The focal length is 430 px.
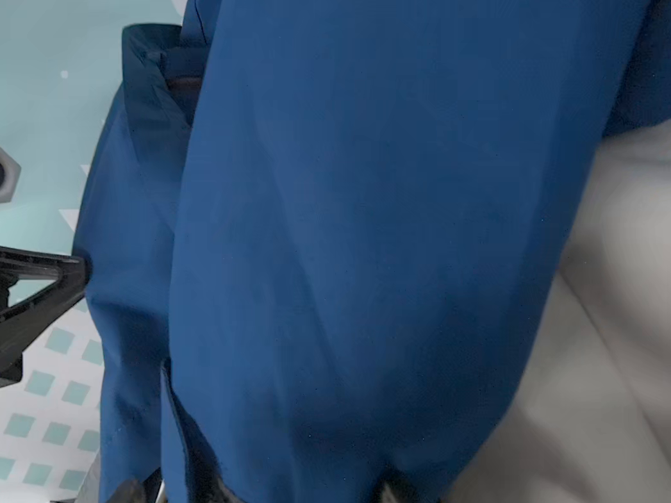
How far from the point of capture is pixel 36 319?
21.4 centimetres

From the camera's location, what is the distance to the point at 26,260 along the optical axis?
226 mm

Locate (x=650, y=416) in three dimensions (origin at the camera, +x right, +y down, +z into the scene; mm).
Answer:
(69, 35, 109)

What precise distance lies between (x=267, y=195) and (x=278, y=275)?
22mm

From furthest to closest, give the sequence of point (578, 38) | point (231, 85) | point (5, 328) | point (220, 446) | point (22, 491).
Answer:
point (22, 491) > point (5, 328) > point (231, 85) > point (220, 446) > point (578, 38)

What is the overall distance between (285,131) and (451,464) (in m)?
0.086

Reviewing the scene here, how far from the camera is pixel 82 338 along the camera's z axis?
0.544m

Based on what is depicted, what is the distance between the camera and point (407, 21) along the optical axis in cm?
10.1

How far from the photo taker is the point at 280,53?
127 millimetres

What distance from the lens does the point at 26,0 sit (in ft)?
1.476

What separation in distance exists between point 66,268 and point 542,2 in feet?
0.788

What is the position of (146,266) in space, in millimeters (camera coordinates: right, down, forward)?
(-102, 7, 217)

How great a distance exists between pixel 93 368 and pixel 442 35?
24.45 inches

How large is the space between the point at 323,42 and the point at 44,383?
0.606 m

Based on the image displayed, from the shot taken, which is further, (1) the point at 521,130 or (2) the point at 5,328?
(2) the point at 5,328

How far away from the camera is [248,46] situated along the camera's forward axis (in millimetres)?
146

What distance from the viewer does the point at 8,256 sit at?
0.728 feet

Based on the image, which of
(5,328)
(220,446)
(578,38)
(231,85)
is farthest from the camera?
(5,328)

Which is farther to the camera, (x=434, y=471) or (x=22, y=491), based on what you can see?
(x=22, y=491)

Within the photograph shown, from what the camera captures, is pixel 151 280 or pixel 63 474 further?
pixel 63 474

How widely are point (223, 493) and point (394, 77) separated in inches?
4.15

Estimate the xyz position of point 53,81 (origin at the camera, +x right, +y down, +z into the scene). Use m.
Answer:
(-0.342, -0.193, 0.478)

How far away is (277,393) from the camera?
3.98 inches
